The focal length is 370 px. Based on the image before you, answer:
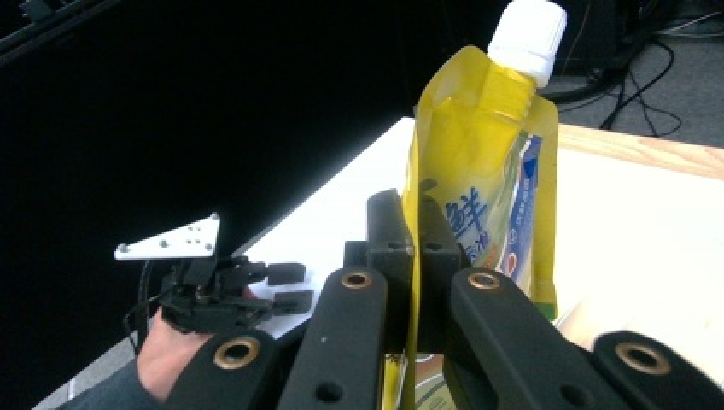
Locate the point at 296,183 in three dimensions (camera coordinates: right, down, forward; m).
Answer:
(-0.225, -0.079, 1.303)

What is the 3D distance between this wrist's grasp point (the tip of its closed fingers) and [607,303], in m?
0.265

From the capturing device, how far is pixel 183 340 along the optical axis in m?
0.330

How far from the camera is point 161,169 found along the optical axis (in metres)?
1.031

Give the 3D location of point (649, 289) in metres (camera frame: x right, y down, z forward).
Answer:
(0.224, 0.065, 0.284)

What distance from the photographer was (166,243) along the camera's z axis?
30.0 centimetres

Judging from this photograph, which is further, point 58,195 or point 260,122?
point 260,122

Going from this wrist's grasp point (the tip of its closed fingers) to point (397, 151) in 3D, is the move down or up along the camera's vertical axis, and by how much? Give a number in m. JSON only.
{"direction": "up", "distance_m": 0.091}

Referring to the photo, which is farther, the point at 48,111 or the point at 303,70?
the point at 303,70

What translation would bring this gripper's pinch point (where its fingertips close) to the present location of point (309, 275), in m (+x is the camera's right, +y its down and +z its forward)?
(-0.069, 0.075, 0.328)

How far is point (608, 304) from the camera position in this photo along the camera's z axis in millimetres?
288

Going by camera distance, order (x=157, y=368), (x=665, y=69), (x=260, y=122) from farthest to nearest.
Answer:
(x=665, y=69) → (x=260, y=122) → (x=157, y=368)

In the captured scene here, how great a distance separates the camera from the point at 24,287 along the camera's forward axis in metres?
0.933

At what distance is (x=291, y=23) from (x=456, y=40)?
705 mm

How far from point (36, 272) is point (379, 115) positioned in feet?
3.808

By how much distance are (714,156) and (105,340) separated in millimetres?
1416

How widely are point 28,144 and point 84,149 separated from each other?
10.4cm

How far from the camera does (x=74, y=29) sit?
83.7 cm

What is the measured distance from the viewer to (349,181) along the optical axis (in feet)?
1.801

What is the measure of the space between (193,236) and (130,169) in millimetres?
830

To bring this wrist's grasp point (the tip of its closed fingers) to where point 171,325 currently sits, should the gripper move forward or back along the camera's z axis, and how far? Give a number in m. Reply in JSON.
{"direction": "forward", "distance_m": 0.215}

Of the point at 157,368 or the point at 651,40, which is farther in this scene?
the point at 651,40

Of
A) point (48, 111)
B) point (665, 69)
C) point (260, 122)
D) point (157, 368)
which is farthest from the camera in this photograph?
point (665, 69)

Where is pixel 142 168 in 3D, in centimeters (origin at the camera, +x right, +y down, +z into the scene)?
(-59.2, -10.3, 100.2)

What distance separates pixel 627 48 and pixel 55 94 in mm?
1937

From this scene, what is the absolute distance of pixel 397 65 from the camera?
4.642 feet

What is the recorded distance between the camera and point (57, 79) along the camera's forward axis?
84.4 centimetres
